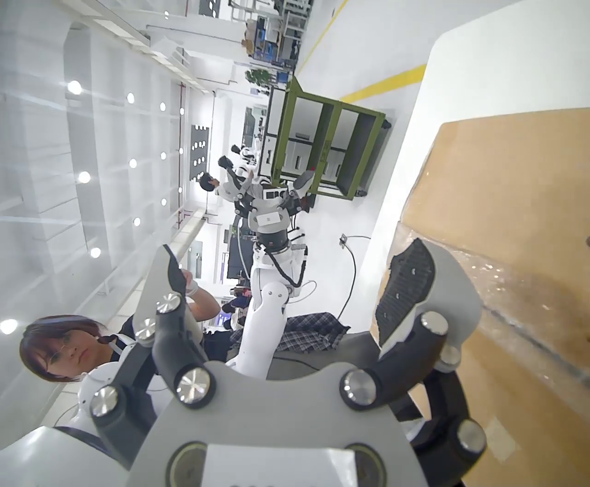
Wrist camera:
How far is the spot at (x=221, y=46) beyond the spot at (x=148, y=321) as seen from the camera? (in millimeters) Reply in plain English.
The distance from the camera to the spot at (x=221, y=46) exceeds that to the spot at (x=148, y=321) by 4262 millimetres.
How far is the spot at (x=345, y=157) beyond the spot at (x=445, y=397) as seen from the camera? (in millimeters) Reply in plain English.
The distance from the camera to the spot at (x=345, y=157) exceeds that to the spot at (x=445, y=397) by 1684 millimetres.
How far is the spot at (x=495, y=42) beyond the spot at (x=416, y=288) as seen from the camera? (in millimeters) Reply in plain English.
The distance from the camera to the spot at (x=495, y=42) exceeds that to the spot at (x=416, y=288) by 182 millimetres.
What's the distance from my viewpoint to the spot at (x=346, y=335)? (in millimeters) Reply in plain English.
The scene depth at the spot at (x=346, y=335) is 831 millimetres.
